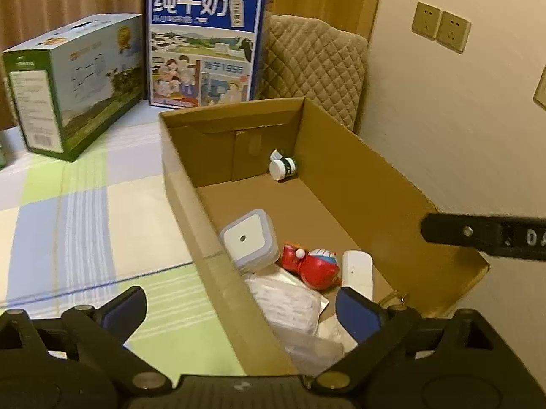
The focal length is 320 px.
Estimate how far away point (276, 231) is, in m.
0.41
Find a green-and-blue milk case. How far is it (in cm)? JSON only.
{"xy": [74, 85], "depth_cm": 42.2}
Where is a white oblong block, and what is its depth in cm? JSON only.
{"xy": [357, 272], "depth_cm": 35.2}
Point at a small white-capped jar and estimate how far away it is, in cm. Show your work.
Location: (281, 165)
Edges: (269, 171), (296, 165)
Apparent span = √((296 − 269)² + (171 − 165)²) = 28 px
Physical span ≈ 4.3 cm
Depth = focal length × physical span / apparent span = 320 × 4.3 / 28 = 49.1 cm
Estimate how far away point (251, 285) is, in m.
0.32
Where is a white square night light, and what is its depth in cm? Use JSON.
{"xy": [247, 242], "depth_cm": 33.7}
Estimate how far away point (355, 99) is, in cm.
81.1
